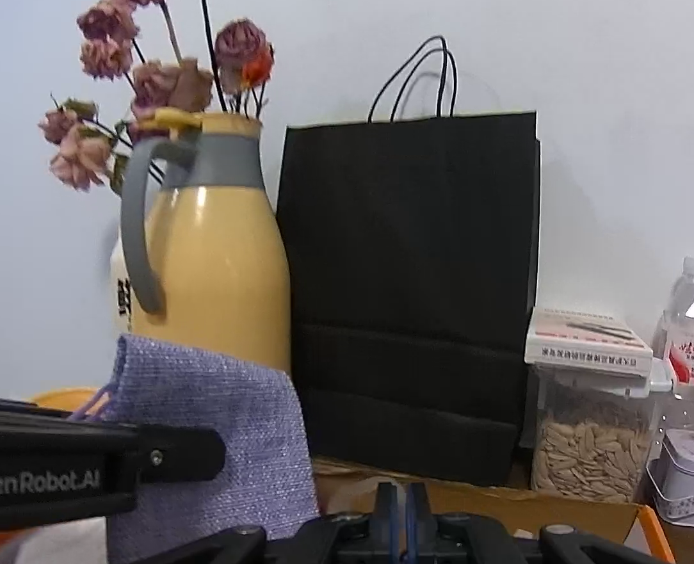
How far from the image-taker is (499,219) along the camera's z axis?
37.1 centimetres

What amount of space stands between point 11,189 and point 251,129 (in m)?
0.927

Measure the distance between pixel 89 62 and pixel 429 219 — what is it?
45.0 centimetres

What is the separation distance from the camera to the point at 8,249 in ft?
3.134

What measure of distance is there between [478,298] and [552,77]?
27.3 cm

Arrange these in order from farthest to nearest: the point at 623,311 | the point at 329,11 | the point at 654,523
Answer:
the point at 329,11
the point at 623,311
the point at 654,523

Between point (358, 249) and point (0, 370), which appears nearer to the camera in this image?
point (358, 249)

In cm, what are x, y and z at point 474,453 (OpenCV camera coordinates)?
(11.1, 14.8, 38.5)

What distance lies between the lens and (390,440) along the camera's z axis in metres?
0.421

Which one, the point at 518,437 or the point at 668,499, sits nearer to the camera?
the point at 668,499

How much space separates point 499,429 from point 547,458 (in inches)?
1.94

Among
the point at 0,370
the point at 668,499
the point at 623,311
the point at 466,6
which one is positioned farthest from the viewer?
the point at 0,370

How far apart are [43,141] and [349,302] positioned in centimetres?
85.8

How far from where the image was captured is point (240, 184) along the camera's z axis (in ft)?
1.209

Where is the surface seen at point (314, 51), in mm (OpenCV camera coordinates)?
(-48, -302, 568)

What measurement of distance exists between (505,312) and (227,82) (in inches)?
12.82

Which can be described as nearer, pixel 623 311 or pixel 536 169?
pixel 536 169

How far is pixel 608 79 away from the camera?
16.71 inches

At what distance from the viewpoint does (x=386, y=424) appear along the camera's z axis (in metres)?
0.424

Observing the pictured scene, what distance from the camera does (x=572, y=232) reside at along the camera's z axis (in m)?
0.455

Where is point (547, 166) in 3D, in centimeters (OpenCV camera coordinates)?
(20.4, -12.9, 46.1)

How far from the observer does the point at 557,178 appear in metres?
0.457

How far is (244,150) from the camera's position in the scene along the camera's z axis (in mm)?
374
